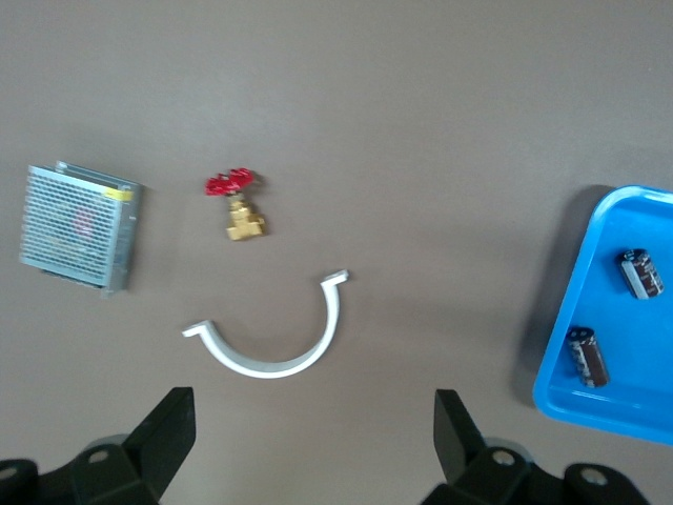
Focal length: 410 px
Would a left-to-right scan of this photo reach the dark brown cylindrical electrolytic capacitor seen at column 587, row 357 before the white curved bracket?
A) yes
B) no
B
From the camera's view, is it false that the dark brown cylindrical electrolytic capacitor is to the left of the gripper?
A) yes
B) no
A
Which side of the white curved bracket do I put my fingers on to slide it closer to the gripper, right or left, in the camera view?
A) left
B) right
A
